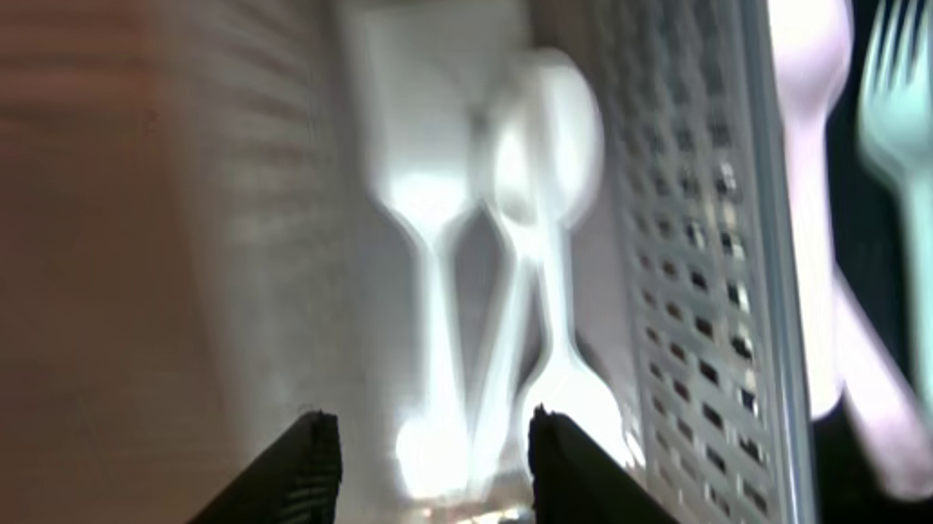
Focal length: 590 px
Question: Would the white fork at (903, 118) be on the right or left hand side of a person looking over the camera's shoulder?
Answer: right

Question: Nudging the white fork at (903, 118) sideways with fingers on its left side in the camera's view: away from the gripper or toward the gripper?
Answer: away from the gripper

